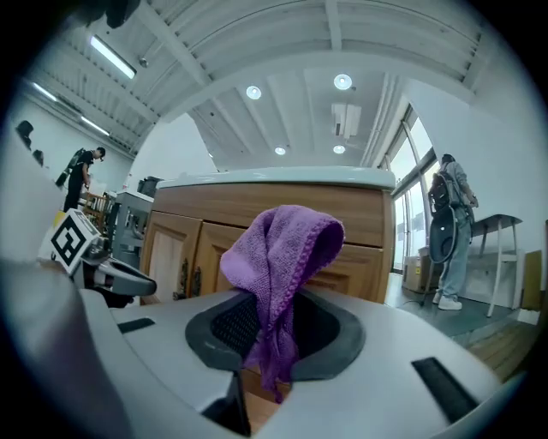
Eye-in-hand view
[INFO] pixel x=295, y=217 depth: 0.098 m
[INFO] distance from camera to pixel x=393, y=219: 0.127 m
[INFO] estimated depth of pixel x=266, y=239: 0.107 m
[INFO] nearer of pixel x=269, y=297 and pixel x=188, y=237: pixel x=269, y=297
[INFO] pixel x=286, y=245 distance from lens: 0.092 m
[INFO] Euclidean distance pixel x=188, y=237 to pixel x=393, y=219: 0.331 m
